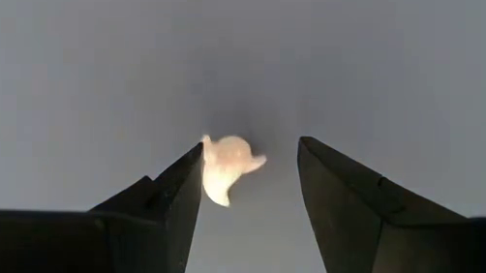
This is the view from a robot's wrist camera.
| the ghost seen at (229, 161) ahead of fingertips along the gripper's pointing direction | 0.6 cm |
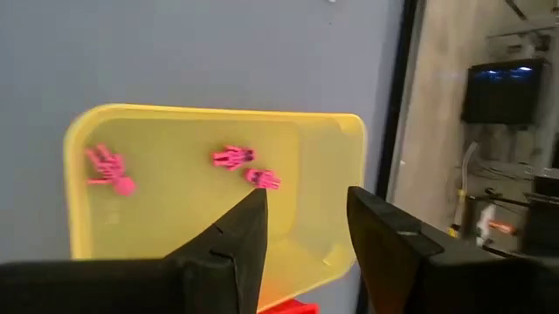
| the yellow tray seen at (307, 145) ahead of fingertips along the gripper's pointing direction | 15.0 cm |
